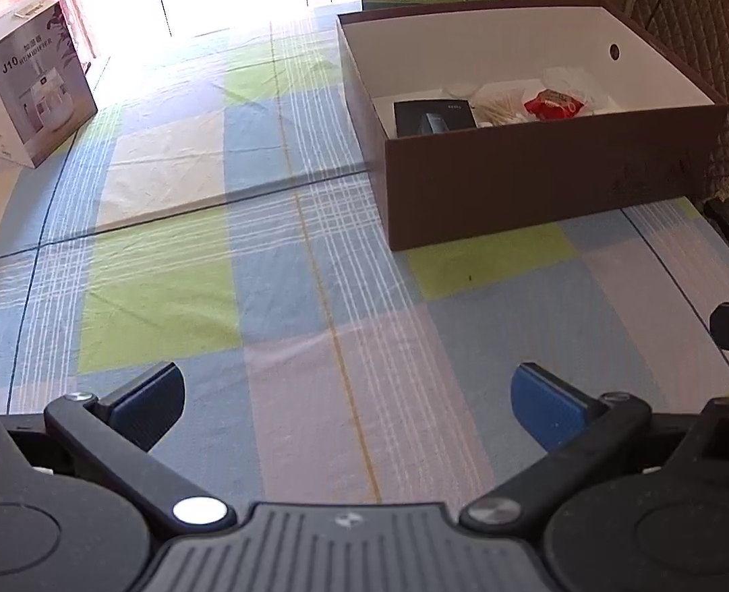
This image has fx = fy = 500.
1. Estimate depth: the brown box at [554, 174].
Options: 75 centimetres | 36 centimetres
36 centimetres
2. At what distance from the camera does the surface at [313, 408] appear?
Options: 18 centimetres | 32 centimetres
32 centimetres
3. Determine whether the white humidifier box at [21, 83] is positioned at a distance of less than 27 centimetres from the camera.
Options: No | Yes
No
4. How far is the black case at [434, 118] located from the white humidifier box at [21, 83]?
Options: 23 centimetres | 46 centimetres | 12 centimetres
46 centimetres
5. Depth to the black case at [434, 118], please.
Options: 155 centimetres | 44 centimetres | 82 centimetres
44 centimetres
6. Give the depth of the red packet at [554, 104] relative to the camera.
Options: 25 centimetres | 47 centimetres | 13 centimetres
47 centimetres
